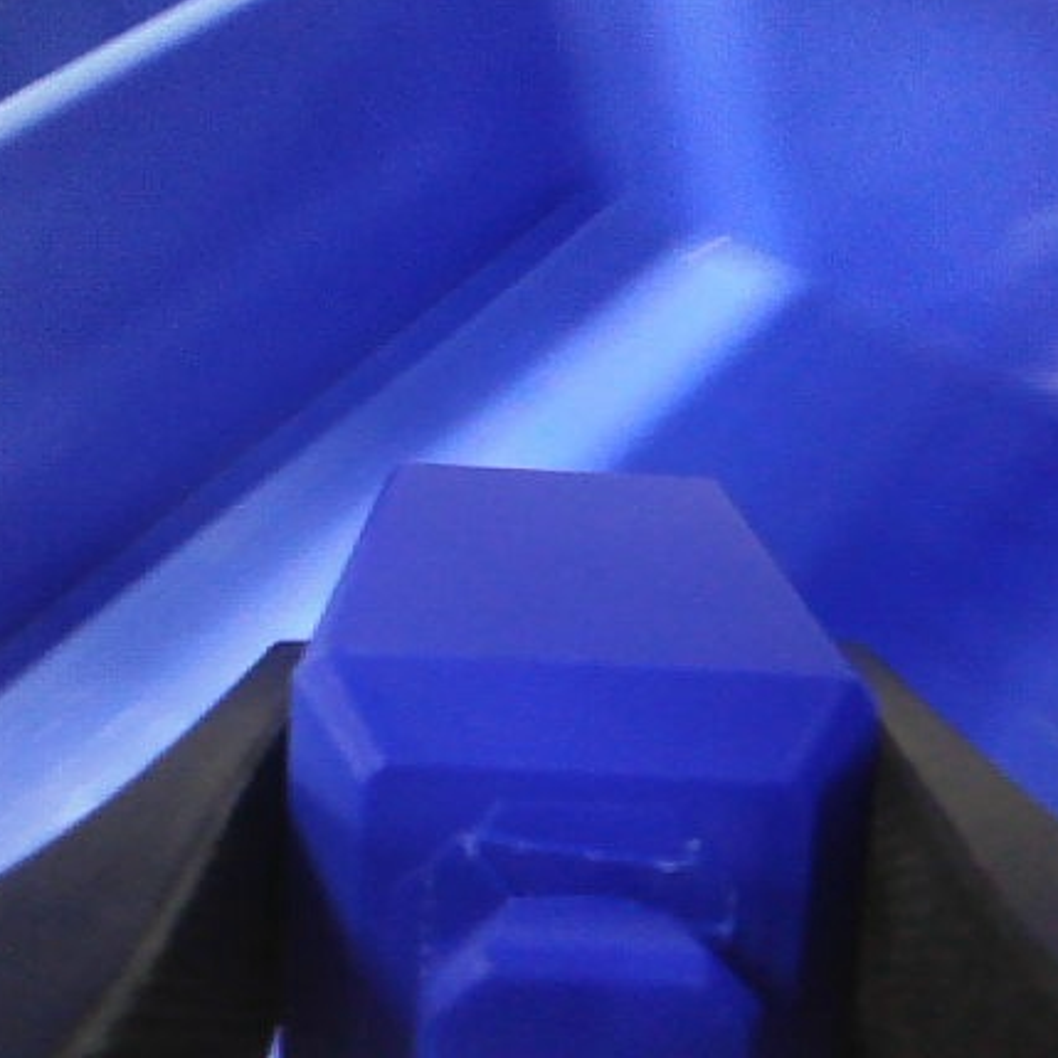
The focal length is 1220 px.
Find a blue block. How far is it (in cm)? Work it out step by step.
Location: (570, 738)
Endpoints: (289, 762), (871, 762)
Span in pixels = 871 - 289 = 582 px
Actual span ≈ 4.4 cm
Distance from the camera = focal length * actual span / span in pixels = 1220 * 4.4 / 582 = 9.2 cm
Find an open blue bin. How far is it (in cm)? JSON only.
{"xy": [154, 366], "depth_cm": 42.4}
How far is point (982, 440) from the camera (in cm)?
45.3
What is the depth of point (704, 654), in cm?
9.6
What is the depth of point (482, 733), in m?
0.087
